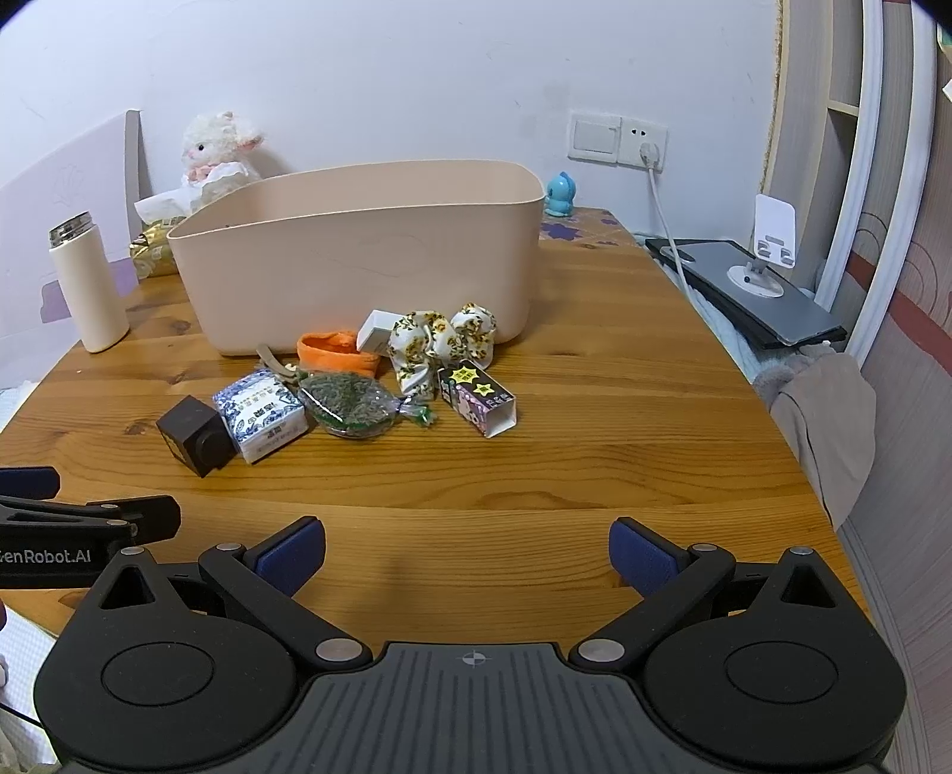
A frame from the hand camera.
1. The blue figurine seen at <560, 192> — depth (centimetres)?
Around 60.3 cm.
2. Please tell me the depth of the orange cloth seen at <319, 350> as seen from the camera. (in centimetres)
Roughly 29.4 cm.
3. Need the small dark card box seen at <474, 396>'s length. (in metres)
About 0.058 m.
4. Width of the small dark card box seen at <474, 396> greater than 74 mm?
no
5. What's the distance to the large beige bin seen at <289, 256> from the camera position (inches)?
That's 10.5 in.
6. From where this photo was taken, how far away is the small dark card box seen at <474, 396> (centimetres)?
Roughly 26.3 cm from the viewpoint.
